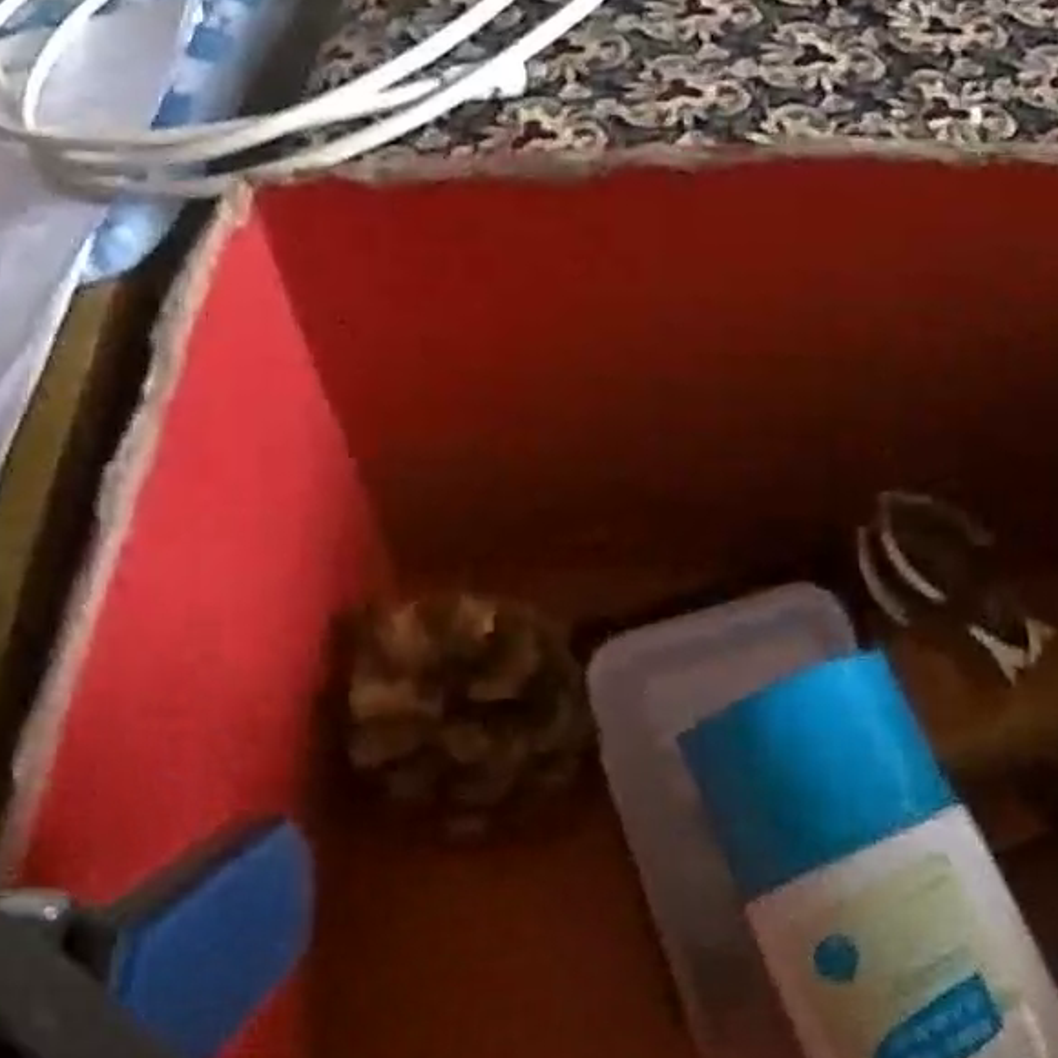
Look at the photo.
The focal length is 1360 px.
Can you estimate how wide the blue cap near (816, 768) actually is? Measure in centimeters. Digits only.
3.6
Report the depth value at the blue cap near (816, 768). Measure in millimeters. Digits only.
208
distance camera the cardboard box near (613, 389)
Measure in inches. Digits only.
10.3
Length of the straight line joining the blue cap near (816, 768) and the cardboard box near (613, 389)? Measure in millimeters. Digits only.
90
